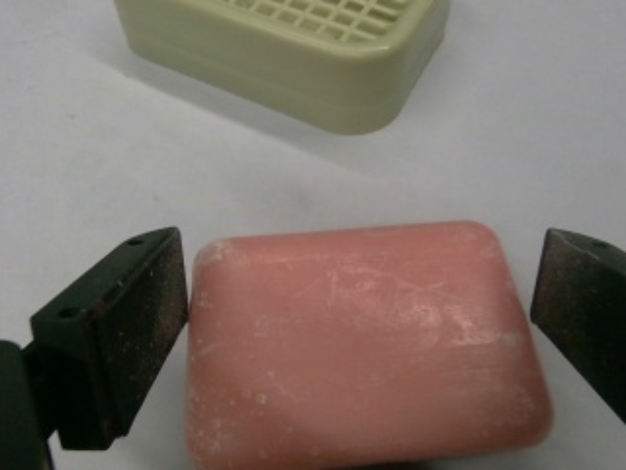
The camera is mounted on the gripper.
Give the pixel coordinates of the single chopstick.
No single chopstick in view, so I can't say.
Does the gap between the lens and the spot at (233, 404) exceed 6 in? Answer yes or no.
No
Can you tell if the spot at (85, 433) is more than 1 in away from the camera? Answer yes or no.
Yes
